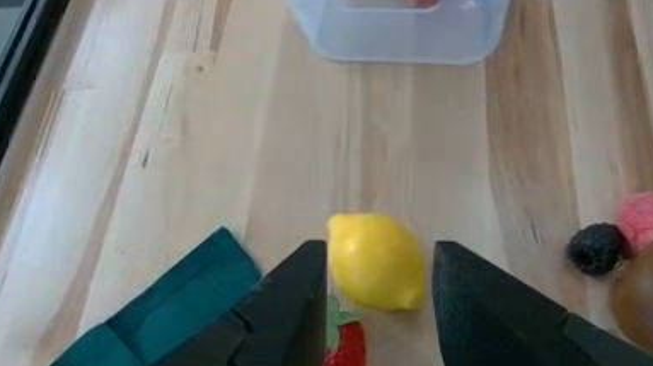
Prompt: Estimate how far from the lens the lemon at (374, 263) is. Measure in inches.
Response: 10.2 inches

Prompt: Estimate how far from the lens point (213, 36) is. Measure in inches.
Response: 15.4 inches

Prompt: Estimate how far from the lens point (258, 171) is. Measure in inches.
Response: 13.1 inches

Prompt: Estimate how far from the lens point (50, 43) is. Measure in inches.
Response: 16.6 inches

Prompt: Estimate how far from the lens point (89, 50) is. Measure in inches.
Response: 16.1 inches

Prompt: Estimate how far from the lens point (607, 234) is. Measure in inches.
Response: 10.3 inches

